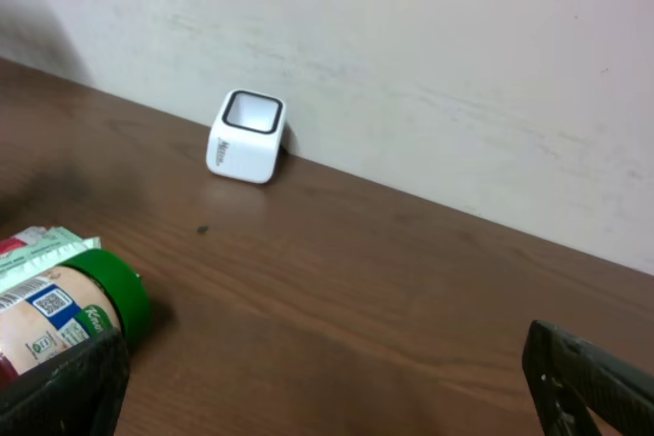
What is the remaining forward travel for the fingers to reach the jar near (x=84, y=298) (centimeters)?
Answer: It's 10.9 cm.
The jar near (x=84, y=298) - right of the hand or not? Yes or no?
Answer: No
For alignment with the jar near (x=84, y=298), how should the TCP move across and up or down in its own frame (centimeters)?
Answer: The gripper should go 13.3 cm to the left and 6.3 cm down.
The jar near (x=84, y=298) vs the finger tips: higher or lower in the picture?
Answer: In the picture, the jar near (x=84, y=298) appears higher than the finger tips.
